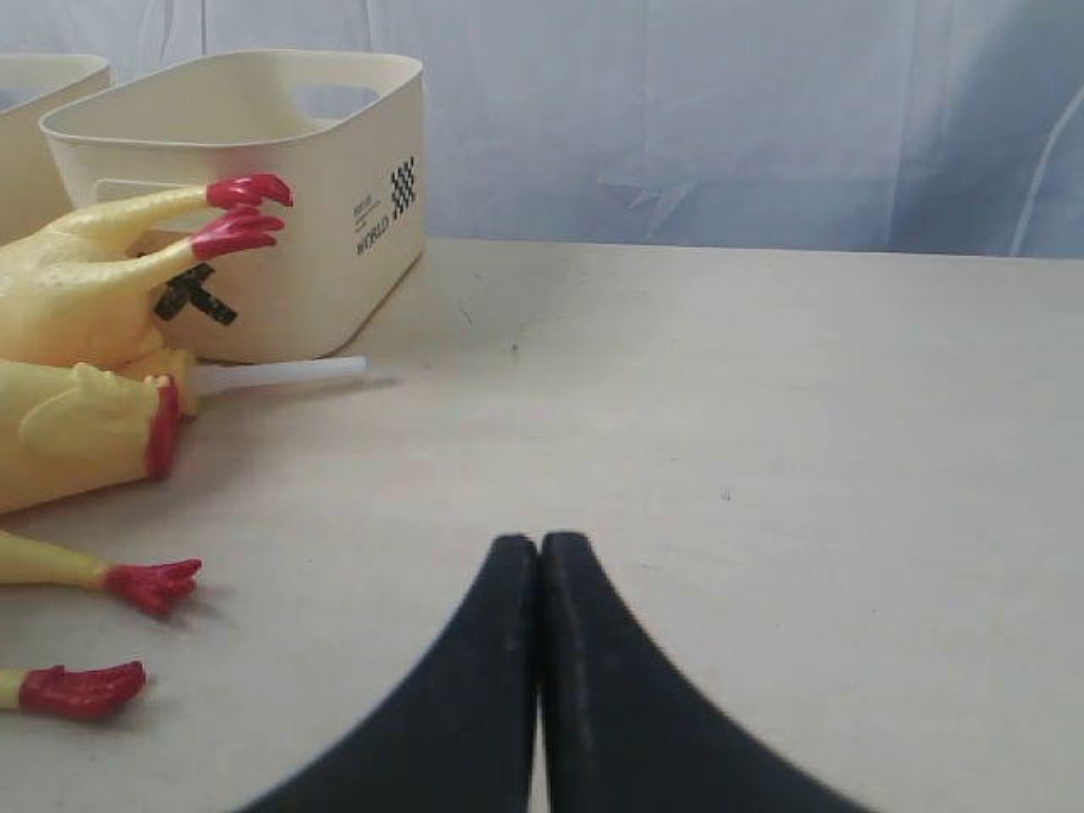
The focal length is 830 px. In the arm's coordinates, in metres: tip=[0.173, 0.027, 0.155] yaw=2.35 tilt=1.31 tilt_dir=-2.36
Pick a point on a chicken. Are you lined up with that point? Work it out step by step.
Chicken: pixel (77, 297)
Where the gripper would land, going straight down: below the image
Gap right in the image ~ -0.224 m
Gap up in the image ~ 0.278 m
Image right, in the arm's axes = (cos(yaw), sin(yaw)) = (cos(2.35), sin(2.35)) = (-0.703, 0.711)
Image up, in the arm's axes = (-sin(yaw), cos(yaw)) = (-0.711, -0.703)
Move = gap right * image right + gap up * image up = -0.224 * (-0.703, 0.711) + 0.278 * (-0.711, -0.703) = (-0.040, -0.355) m
New position = tip + move = (0.173, 0.027) + (-0.040, -0.355) = (0.133, -0.328) m
Length of the move = sqrt((-0.040)**2 + (-0.355)**2) = 0.357 m
Lined up (within 0.02 m)? 0.357 >= 0.02, so no
